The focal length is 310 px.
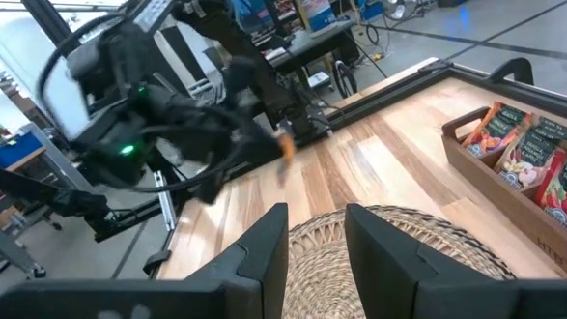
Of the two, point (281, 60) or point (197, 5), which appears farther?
point (281, 60)

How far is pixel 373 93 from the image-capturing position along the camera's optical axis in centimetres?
80.9

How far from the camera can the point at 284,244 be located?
8.8 cm

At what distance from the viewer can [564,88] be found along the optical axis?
1.91 meters

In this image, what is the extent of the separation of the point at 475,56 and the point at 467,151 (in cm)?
295.7

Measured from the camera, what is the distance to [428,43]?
349.1 cm

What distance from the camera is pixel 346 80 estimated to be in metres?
1.83

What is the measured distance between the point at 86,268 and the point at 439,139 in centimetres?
294.0

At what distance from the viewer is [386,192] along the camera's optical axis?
0.49 metres

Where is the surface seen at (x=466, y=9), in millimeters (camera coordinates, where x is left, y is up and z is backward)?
(-2304, 1895, -3896)

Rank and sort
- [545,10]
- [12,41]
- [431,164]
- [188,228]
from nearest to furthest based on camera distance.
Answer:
[431,164] → [188,228] → [545,10] → [12,41]

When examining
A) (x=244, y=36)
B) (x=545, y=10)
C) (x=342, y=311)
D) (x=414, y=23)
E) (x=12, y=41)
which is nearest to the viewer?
(x=342, y=311)

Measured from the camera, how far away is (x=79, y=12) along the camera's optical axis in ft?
13.23

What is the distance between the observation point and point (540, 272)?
0.29 metres

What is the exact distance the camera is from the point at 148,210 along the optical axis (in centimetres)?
85.1

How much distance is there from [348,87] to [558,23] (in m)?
2.21

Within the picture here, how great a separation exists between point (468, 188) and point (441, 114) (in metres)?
0.23

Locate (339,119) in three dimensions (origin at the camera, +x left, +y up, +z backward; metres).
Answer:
(-0.138, 0.099, -0.773)

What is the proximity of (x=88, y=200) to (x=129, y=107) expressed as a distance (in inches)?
22.76

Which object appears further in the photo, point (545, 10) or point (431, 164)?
point (545, 10)

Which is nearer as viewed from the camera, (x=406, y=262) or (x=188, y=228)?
(x=406, y=262)

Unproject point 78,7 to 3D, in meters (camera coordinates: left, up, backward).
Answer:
(2.627, 1.953, -4.025)

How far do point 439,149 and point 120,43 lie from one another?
1.611 feet
